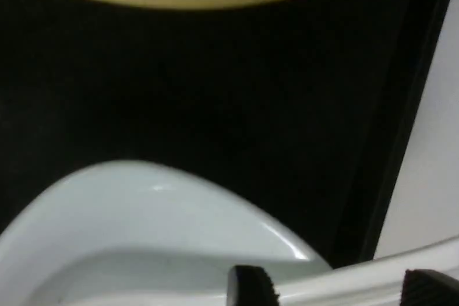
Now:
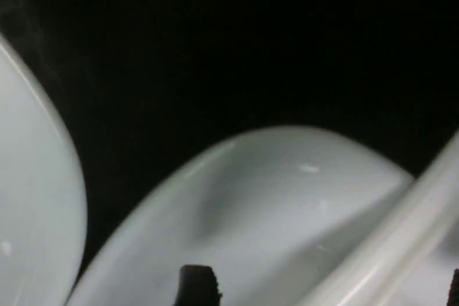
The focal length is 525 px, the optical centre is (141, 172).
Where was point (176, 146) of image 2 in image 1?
[76, 158]
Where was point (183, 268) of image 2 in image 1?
on the gripper
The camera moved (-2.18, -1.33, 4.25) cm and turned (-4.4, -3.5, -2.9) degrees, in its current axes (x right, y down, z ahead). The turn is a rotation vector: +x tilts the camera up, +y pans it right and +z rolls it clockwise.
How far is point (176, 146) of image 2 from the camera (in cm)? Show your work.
Match in image 1: (76, 158)
Lens distortion: small
Without the rotation = (76, 158) rotated by (4.4, 3.5, 2.9) degrees = (110, 115)
Shift in x = 110 - 176 = -66 px
Pixels from centre = 110 - 141 = -31 px
Depth = (focal length * move right - pixels from centre * move ahead) / shift = (525 * (-2.18) - (-31) * 4.25) / (-66) = (-1144.5 - (-131.75)) / (-66) = -1012.75 / (-66) = 15.3 cm
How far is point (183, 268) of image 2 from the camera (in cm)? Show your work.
Match in image 1: it moves with the camera, so can't triangulate
Estimated depth: about 11.1 cm
